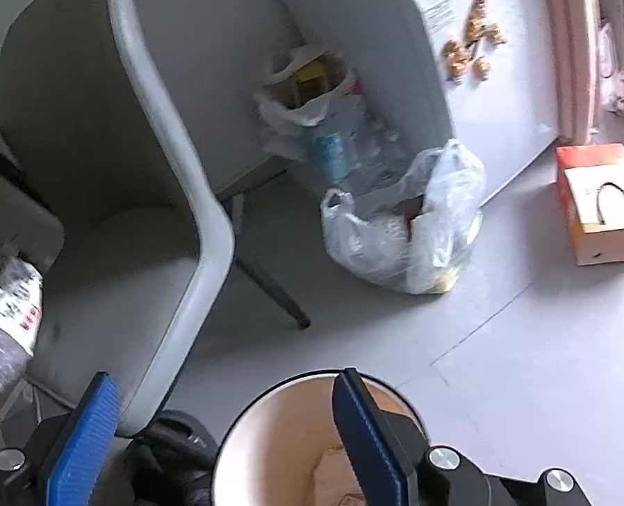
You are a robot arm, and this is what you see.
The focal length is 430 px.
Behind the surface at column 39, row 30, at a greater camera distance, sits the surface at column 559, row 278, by 27.2 centimetres.
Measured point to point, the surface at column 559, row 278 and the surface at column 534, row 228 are 15.3 centimetres apart.
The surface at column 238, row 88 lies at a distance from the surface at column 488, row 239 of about 77.2 centimetres.
